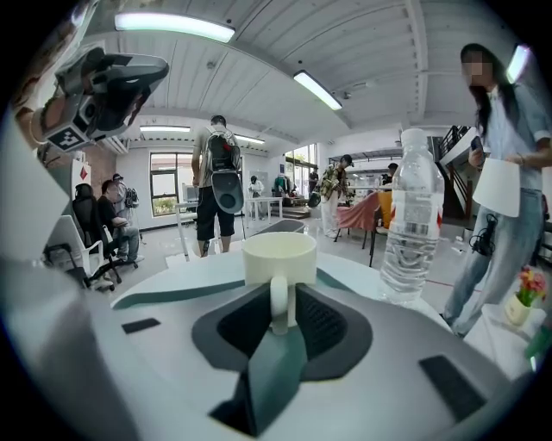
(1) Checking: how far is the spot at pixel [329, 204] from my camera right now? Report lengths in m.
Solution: Roughly 2.360 meters from the viewpoint.
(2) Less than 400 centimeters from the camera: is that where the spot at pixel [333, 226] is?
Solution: Yes
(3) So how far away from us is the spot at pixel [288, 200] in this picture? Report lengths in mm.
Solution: The spot at pixel [288, 200] sits about 5788 millimeters away.
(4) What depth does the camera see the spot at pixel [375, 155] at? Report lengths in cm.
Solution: Roughly 272.2 centimeters from the viewpoint.
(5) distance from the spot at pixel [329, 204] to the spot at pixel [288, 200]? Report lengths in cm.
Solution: Straight line: 351.7 centimeters.
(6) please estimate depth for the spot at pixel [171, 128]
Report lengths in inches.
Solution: Roughly 85.8 inches from the viewpoint.
